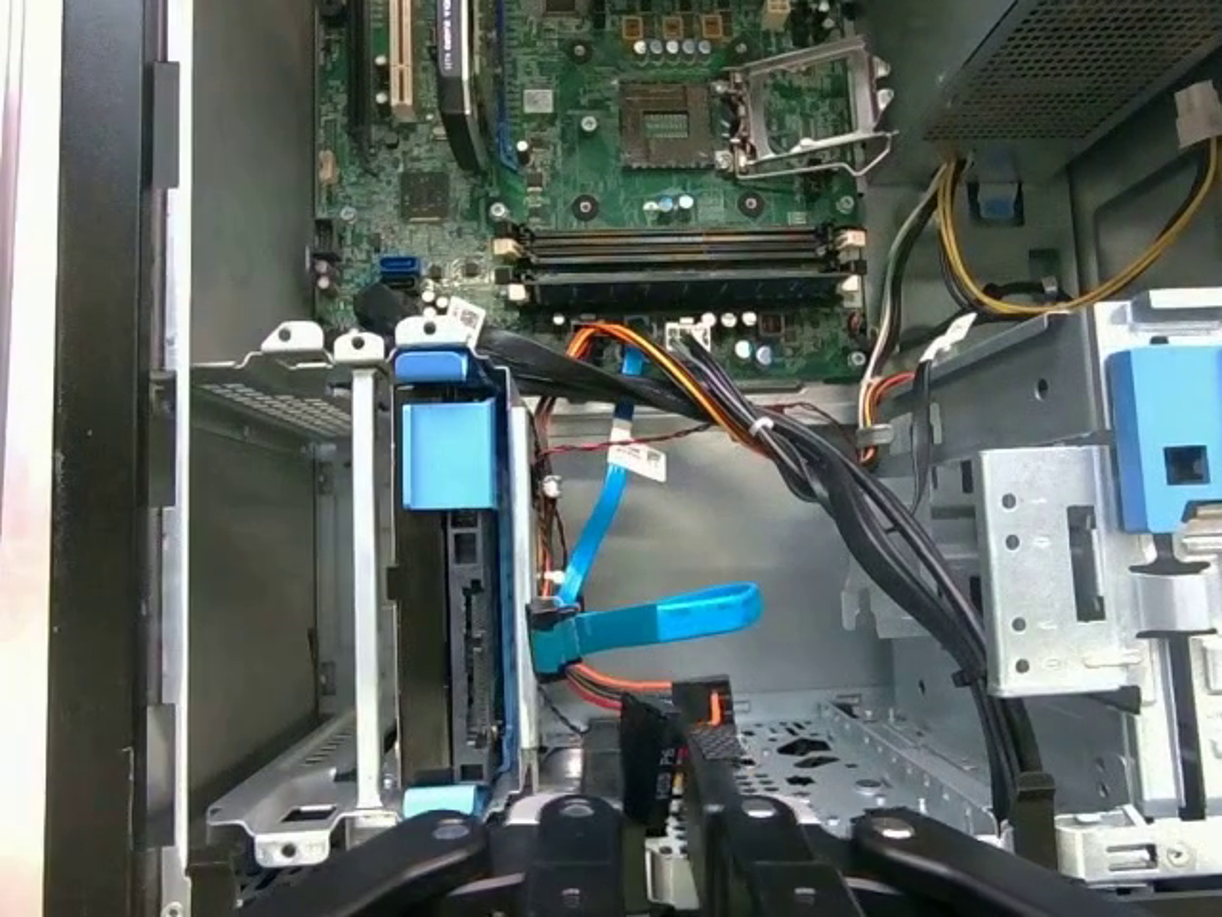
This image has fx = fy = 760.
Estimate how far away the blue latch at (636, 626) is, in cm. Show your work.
True size ≈ 6.3 cm
Edges: (533, 651), (760, 598)
Apparent size = √((760 − 533)² + (651 − 598)²) = 233 px
Depth = focal length × true size / apparent size = 760 × 6.3 / 233 = 20.5 cm
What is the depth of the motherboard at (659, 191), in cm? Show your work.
True size ≈ 24.5 cm
Edges: (317, 191), (858, 191)
Apparent size = 858 − 317 = 541 px
Depth = focal length × true size / apparent size = 760 × 24.5 / 541 = 34.4 cm
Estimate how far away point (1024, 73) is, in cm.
27.4
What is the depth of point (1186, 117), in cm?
27.6
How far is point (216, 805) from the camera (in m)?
0.190
